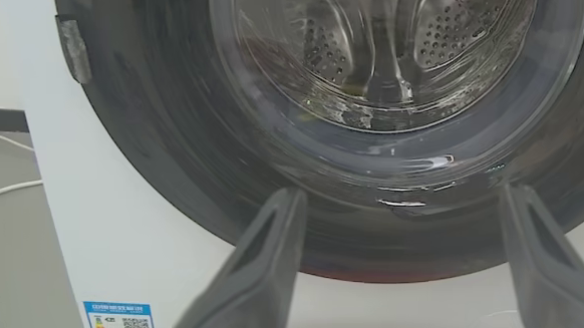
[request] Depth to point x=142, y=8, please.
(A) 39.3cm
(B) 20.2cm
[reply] A
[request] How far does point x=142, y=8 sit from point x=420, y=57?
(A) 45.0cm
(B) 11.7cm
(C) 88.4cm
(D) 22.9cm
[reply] D
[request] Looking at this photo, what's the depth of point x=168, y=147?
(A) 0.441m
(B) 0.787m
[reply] A
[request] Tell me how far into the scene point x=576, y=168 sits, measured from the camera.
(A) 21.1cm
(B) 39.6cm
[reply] B
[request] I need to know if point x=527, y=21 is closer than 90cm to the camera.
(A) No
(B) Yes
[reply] B
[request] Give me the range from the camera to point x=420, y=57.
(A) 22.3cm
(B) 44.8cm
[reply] B
